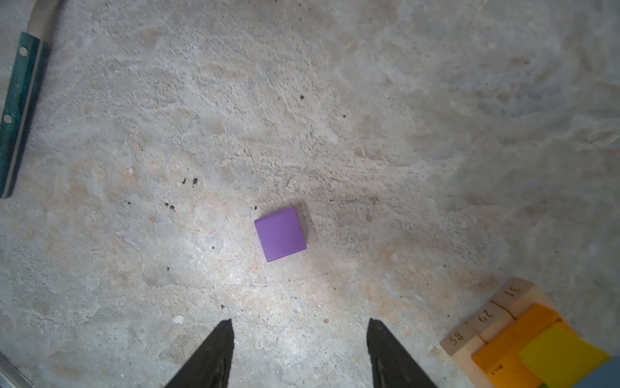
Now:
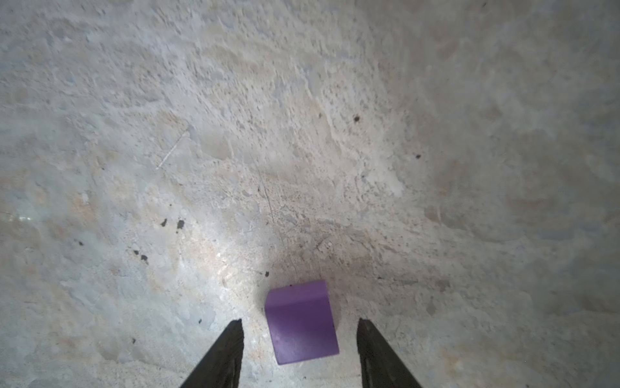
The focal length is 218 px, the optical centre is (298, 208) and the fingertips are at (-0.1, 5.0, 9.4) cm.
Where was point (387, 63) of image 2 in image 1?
[316, 60]
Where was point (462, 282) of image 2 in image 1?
[387, 196]
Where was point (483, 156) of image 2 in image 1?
[385, 110]
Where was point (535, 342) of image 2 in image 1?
[443, 232]
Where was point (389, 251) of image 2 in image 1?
[334, 181]
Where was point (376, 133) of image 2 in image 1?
[315, 104]
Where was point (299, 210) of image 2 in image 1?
[272, 161]
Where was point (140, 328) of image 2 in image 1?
[172, 258]
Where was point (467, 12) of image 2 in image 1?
[360, 25]
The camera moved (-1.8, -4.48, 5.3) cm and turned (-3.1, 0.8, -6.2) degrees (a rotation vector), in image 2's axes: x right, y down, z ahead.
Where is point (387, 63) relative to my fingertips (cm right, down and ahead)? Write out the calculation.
Same point in image 1: (316, 60)
Lens distortion: small
With the camera's turn undone = (316, 60) rotated by (3.1, -0.8, 6.2) degrees = (331, 45)
Disparity in x = 331 − 387 = -56 px
Pixels from centre = 331 − 298 = 33 px
Depth = (focal length × move right − pixels from centre × move ahead) ÷ disparity = (218 × (-1.8) − 33 × 5.3) ÷ (-56) = (-392.4 − 174.9) ÷ (-56) = -567.3 ÷ (-56) = 10.1 cm
Right of the camera ≈ 4.2 cm
Down from the camera ≈ -6.3 cm
Offset = (right, down, depth) − fingertips = (4.2, -6.3, 10.1) − (-0.1, 5.0, 9.4) = (4.3, -11.3, 0.7) cm
Between the fingers? no
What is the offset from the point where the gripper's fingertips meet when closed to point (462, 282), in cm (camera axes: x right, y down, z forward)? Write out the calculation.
Same point in image 1: (387, 196)
Lens distortion: small
With the camera's turn undone = (387, 196) rotated by (3.1, -0.8, 6.2) degrees = (385, 194)
Disparity in y = 194 − 282 = -88 px
Pixels from centre = 194 − 208 = -14 px
Depth = (focal length × move down − pixels from centre × move ahead) ÷ disparity = (218 × (-4.48) − (-14) × 5.3) ÷ (-88) = (-976.64 − (-74.2)) ÷ (-88) = -902.44 ÷ (-88) = 10.3 cm
Right of the camera ≈ 7.8 cm
Down from the camera ≈ 3.3 cm
Offset = (right, down, depth) − fingertips = (7.8, 3.3, 10.3) − (-0.1, 5.0, 9.4) = (7.9, -1.7, 0.9) cm
Between the fingers? no
